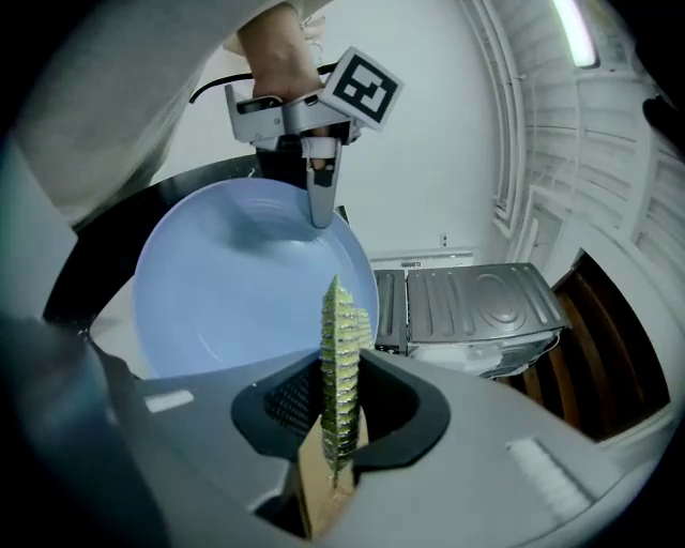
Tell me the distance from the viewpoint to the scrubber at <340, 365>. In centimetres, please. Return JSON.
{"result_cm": 8.0}
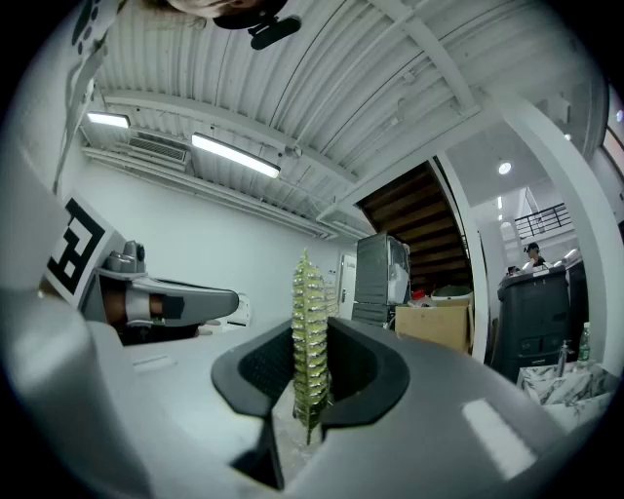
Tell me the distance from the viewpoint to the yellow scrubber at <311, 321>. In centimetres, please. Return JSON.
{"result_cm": 8.0}
